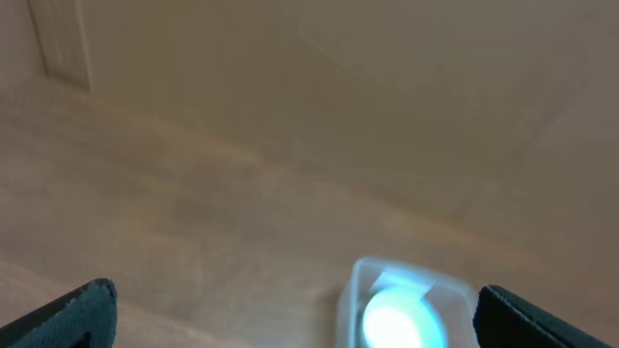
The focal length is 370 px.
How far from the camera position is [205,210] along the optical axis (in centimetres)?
63.4

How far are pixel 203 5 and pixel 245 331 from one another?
19.78 inches

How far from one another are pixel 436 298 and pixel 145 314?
42.3 cm

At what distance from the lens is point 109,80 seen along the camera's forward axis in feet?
2.353

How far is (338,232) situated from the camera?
0.692 m

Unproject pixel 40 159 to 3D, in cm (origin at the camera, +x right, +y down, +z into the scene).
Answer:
(-45.4, -2.4, 60.1)

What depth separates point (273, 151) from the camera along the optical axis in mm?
760

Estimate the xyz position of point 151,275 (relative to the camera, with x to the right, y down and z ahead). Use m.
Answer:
(-0.230, 0.148, 0.530)

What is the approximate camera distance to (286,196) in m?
0.714

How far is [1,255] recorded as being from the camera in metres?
0.483

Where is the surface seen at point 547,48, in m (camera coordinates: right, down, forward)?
(0.341, -0.181, 0.527)

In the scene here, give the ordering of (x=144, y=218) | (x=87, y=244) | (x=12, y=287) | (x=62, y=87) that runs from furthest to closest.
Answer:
(x=62, y=87), (x=144, y=218), (x=87, y=244), (x=12, y=287)

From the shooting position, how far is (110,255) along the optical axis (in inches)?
20.81

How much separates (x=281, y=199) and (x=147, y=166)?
0.254 meters

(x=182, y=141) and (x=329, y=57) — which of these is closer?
(x=329, y=57)

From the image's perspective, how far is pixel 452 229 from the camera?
78.8 centimetres

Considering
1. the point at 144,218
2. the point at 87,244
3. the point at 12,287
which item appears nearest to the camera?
the point at 12,287

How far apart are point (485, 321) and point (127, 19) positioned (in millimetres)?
708

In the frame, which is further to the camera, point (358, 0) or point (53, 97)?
point (53, 97)

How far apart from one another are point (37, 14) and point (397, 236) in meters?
0.792

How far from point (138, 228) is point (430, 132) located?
20.42 inches

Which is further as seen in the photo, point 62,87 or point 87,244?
point 62,87

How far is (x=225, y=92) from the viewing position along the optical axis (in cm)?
68.2
